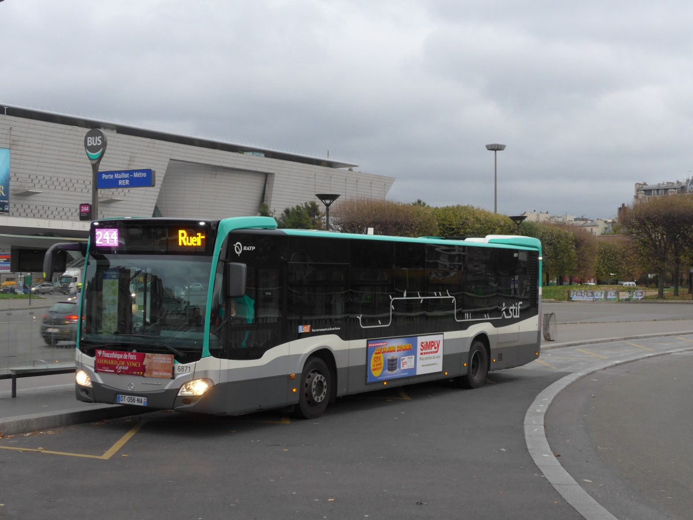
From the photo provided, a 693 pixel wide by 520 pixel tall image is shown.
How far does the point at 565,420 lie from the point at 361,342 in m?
3.10

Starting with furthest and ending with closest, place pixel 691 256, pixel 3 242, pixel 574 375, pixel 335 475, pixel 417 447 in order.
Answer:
1. pixel 691 256
2. pixel 574 375
3. pixel 3 242
4. pixel 417 447
5. pixel 335 475

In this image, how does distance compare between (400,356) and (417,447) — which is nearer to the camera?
(417,447)

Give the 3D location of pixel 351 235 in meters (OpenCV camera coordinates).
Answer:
(0.08, -0.36, 11.28)

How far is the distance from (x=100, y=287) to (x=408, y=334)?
4.96m

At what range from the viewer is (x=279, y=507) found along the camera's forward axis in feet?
20.1

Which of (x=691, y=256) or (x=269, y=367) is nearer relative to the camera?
(x=269, y=367)

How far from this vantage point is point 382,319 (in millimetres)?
11852

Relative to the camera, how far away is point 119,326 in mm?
9531

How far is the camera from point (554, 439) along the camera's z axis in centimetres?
941

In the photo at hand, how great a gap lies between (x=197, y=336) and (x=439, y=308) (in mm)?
5237

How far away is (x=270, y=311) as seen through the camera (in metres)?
9.86

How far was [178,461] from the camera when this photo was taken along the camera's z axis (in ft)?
25.6

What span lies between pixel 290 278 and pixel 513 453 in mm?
3626

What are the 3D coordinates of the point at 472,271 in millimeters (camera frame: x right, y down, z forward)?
(2324, 218, 14125)

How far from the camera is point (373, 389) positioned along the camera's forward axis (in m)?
11.6

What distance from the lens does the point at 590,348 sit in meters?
23.1

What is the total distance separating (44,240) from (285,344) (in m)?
4.28

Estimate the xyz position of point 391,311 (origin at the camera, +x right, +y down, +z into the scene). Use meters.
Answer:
(0.70, 0.80, 12.03)

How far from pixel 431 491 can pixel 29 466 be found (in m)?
3.90

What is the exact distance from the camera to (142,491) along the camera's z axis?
6570 millimetres

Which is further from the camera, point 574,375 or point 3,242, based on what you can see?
point 574,375

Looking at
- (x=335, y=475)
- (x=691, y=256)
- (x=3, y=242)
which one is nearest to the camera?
(x=335, y=475)
